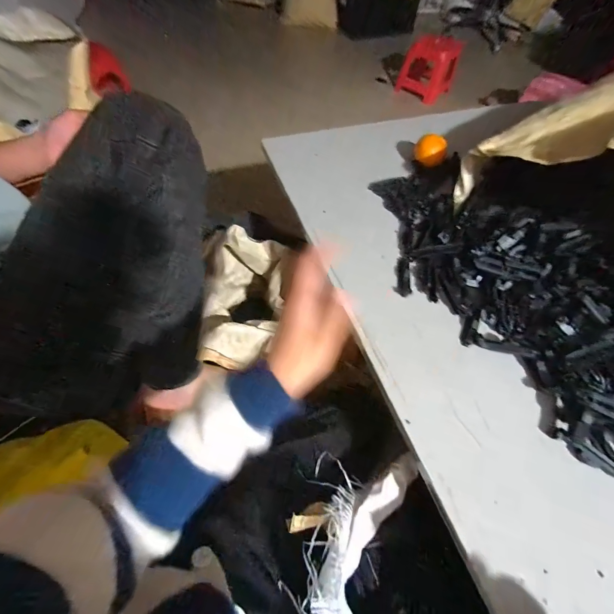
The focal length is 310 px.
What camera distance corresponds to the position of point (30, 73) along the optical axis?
71.8cm

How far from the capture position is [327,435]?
45.1cm

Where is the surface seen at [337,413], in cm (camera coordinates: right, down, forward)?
(4.5, 15.6, 45.8)

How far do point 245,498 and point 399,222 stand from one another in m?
0.48

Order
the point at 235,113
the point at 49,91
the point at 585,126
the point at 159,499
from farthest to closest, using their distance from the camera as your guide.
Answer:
1. the point at 235,113
2. the point at 49,91
3. the point at 585,126
4. the point at 159,499

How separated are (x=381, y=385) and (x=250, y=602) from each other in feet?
0.93

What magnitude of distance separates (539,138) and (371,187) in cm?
25.5

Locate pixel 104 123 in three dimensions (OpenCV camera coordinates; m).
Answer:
(-0.244, -0.222, 0.378)

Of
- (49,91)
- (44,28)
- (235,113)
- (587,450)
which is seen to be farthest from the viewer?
(235,113)

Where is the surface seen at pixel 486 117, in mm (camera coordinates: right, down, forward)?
(415, -438, 726)

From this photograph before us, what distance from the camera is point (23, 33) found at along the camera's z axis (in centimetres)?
64.5

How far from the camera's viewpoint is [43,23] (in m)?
0.65

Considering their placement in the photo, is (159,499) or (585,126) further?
(585,126)

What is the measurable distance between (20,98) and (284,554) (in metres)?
1.08

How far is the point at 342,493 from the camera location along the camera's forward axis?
0.38m

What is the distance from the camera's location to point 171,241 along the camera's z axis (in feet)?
1.68

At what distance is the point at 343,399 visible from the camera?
0.46 metres

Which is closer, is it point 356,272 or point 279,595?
point 279,595

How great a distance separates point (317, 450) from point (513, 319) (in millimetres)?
326

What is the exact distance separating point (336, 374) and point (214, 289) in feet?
1.04

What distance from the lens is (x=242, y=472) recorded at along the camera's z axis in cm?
42.1

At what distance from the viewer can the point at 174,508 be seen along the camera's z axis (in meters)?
0.29

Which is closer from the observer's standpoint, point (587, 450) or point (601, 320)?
point (587, 450)
